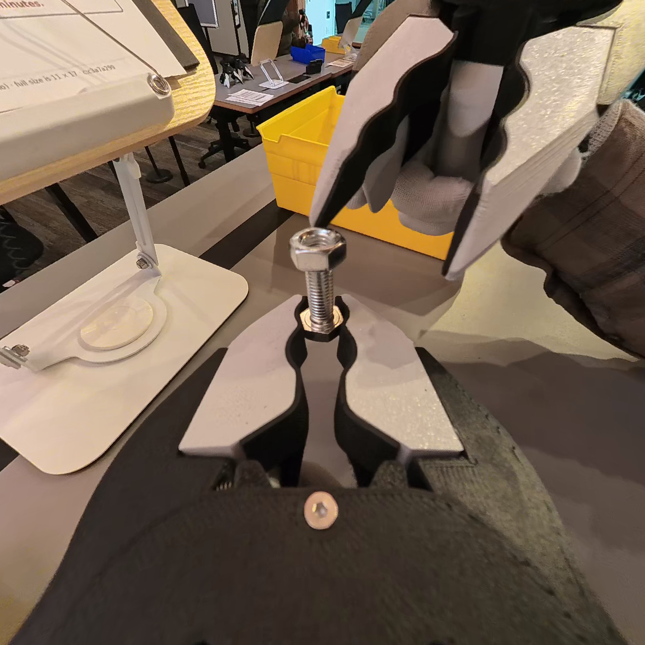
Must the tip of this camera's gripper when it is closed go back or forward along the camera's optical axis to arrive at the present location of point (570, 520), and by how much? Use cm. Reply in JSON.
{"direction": "forward", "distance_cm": 4.5}

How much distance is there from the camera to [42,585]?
16.0 cm

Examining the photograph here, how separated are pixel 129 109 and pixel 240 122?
3980 mm

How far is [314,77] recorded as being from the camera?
2.35 m

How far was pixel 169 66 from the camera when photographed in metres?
0.19

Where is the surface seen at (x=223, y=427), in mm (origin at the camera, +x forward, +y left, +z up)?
(68, 25, -26)

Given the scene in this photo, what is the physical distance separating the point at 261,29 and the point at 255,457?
272.9cm

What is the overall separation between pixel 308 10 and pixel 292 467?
288.01 inches

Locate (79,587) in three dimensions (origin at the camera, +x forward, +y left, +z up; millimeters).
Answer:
(43, 39, -43)

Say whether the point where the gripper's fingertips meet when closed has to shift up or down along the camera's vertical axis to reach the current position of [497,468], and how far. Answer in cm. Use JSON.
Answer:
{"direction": "down", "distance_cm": 4.2}

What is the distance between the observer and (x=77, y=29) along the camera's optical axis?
15.7cm

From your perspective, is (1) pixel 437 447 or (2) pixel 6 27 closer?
(1) pixel 437 447

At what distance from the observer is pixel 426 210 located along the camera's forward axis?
0.490 ft

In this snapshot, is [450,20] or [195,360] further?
[195,360]

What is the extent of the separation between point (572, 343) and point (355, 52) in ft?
13.71

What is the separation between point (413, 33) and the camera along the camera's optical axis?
0.11 metres

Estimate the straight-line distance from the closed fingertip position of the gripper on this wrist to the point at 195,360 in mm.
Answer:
168

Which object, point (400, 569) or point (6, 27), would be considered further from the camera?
point (6, 27)

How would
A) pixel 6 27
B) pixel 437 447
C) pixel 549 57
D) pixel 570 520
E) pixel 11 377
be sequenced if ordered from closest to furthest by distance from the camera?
pixel 437 447 < pixel 549 57 < pixel 6 27 < pixel 570 520 < pixel 11 377

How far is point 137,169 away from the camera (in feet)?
0.67

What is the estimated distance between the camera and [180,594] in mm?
40

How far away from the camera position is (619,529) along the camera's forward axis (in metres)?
0.19

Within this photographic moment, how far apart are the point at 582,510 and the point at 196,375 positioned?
274 millimetres

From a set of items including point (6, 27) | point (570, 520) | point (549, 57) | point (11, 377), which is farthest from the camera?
point (11, 377)

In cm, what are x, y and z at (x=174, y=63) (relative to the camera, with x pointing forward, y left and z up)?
(19.0, 10.4, 18.2)

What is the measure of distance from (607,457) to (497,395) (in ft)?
0.28

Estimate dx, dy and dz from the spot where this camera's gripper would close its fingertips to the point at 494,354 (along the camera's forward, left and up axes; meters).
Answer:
(0.124, -0.169, -0.042)
